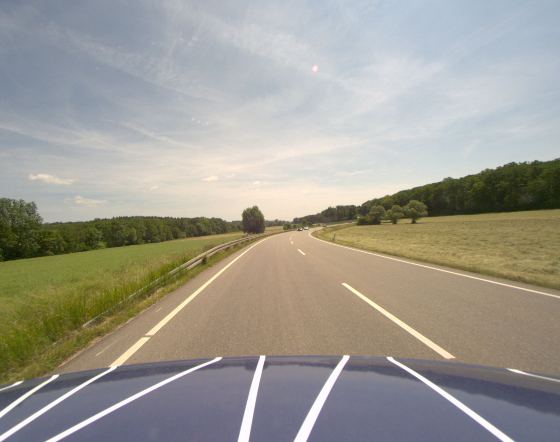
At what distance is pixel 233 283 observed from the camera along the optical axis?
300 inches

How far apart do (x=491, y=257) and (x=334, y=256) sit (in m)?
11.4

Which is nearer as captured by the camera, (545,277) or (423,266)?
(423,266)

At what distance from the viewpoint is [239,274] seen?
30.1 feet

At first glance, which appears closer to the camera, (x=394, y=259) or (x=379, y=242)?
(x=394, y=259)

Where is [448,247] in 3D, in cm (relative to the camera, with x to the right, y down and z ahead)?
(1623, 259, 2522)

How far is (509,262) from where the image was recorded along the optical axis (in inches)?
595

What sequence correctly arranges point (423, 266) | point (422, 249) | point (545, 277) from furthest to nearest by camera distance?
point (422, 249), point (545, 277), point (423, 266)

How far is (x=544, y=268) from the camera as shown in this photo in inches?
530

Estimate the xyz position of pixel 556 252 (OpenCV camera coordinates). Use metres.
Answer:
(18.92, 2.23, 18.41)

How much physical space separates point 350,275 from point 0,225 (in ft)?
235

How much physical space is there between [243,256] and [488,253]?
18.1 m

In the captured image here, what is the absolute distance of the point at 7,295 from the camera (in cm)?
1101

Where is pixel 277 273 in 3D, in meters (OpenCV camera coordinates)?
(-0.16, 2.00, 9.37)

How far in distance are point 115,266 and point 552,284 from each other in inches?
1016

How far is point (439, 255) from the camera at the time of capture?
66.2ft

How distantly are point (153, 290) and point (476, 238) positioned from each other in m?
39.5

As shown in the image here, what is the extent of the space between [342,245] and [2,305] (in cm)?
2171

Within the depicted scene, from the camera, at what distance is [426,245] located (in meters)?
26.2

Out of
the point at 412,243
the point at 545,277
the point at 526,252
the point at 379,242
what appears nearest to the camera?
the point at 545,277

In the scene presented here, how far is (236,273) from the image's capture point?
9.46 metres

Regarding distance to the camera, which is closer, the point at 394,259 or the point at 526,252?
the point at 394,259

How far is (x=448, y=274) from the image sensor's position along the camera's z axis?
890cm
